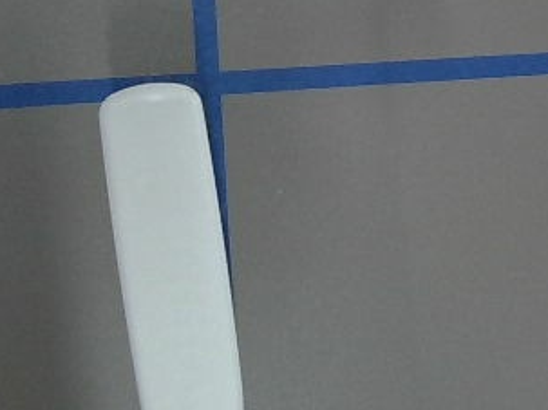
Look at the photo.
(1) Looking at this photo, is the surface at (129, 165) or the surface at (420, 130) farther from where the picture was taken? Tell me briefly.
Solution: The surface at (420, 130), I'd say.
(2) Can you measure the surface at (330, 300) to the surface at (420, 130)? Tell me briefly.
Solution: Approximately 84 millimetres.
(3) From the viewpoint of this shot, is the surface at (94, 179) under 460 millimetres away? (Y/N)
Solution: Y
